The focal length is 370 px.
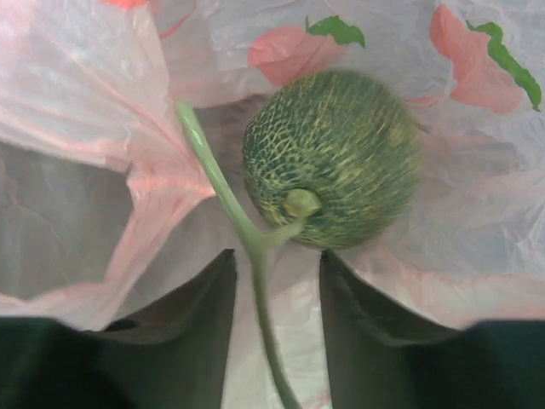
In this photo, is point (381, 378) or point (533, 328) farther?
point (381, 378)

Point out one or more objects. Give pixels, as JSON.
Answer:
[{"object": "netted melon", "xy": [331, 158]}]

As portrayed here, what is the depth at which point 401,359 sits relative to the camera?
0.151ft

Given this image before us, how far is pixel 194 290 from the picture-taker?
0.10m

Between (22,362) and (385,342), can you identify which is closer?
(22,362)

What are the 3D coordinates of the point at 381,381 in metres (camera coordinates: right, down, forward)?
(0.017, 0.027, 0.056)

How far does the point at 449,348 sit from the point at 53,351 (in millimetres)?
40

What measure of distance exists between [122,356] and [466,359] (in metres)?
0.04

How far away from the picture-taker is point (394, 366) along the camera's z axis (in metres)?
0.05

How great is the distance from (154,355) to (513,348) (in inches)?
1.73

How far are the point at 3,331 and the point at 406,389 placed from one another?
1.97 inches

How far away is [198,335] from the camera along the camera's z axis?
79mm

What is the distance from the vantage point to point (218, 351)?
0.10m

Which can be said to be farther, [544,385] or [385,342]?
[385,342]

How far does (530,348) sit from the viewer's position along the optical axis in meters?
0.03

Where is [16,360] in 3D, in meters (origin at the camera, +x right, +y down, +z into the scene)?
(-0.022, 0.013, 0.032)

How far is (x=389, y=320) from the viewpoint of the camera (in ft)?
0.25

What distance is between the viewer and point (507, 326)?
0.03 metres
